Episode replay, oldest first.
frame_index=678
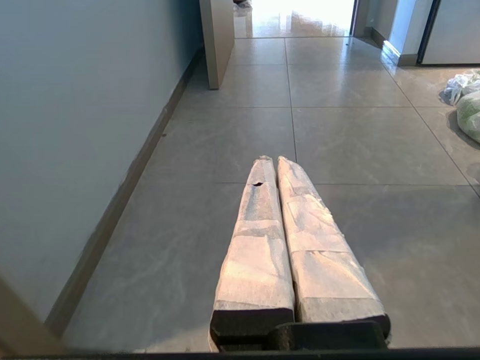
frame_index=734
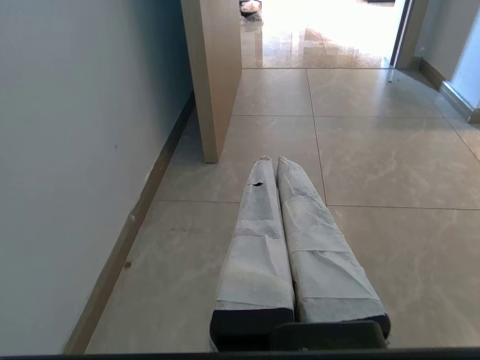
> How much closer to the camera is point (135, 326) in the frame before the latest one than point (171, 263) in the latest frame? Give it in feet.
0.5 feet
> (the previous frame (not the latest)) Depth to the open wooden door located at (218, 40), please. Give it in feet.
5.9 feet
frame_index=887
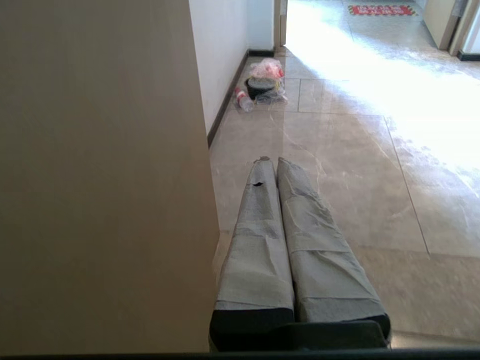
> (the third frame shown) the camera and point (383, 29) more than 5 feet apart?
yes
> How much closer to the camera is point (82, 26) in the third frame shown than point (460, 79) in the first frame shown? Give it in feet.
4.5 feet
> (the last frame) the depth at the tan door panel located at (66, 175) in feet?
0.8 feet
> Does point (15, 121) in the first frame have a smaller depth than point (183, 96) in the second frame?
yes
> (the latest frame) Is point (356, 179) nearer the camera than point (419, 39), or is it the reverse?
point (356, 179)
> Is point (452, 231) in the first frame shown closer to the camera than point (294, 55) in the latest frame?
yes
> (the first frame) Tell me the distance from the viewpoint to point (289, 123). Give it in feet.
5.0 feet
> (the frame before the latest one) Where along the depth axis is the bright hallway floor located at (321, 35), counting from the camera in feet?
8.4 feet
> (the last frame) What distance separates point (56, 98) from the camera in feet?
0.7 feet
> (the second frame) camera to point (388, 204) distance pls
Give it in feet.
3.5 feet
